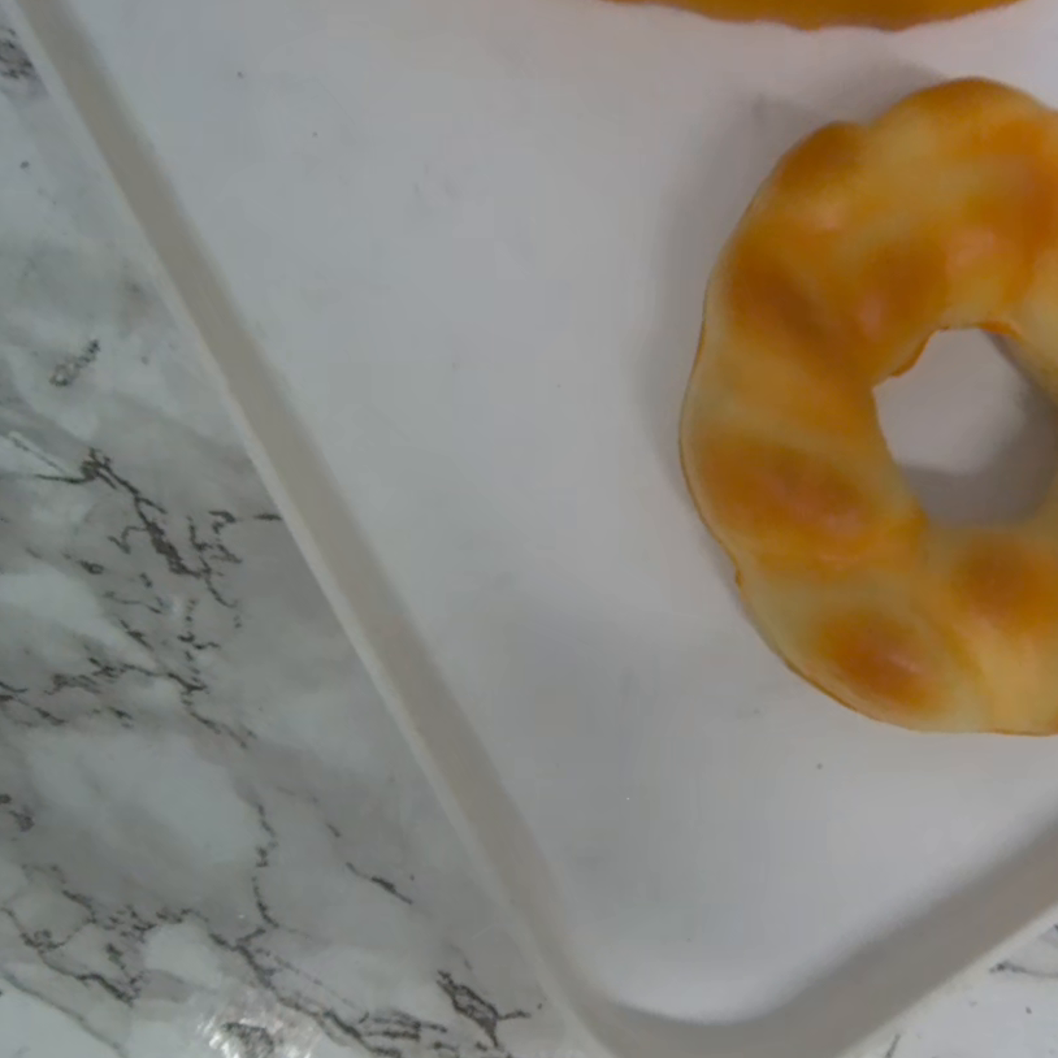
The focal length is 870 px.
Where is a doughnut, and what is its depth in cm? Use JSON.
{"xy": [988, 212], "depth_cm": 14.5}
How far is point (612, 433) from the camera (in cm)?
15.8
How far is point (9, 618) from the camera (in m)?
0.153
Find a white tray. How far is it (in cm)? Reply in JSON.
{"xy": [442, 164], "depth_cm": 15.7}
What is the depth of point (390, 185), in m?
0.156
